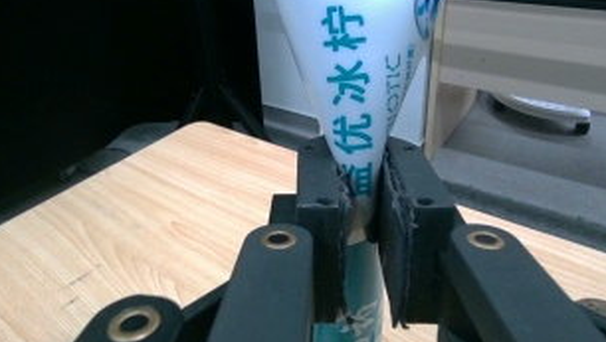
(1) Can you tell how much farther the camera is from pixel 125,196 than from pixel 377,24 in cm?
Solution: 43.8
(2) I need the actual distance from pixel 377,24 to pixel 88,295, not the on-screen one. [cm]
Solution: 40.0
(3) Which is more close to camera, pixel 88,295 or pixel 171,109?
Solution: pixel 88,295
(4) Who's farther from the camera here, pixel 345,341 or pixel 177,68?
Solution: pixel 177,68
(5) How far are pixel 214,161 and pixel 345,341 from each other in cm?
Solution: 47.7
